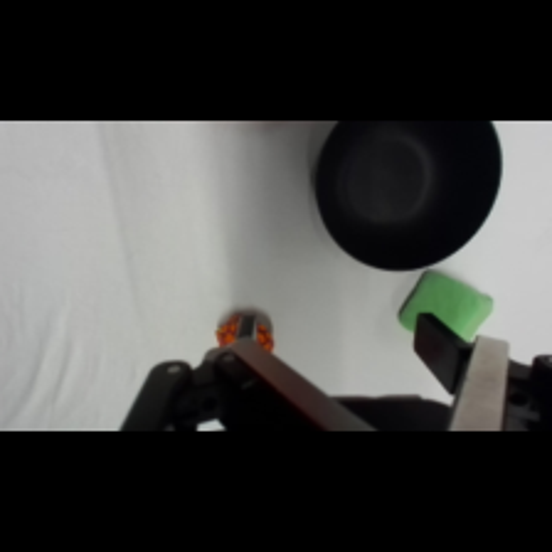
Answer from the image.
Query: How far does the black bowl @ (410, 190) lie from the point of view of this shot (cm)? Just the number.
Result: 34.0
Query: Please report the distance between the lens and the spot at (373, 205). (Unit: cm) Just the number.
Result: 34.4
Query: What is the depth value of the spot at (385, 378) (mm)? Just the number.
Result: 419
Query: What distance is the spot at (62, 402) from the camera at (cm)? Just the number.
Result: 42.3
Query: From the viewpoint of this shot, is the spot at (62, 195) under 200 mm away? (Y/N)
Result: N
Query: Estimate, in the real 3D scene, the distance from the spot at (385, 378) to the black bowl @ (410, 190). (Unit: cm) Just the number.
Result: 25.3
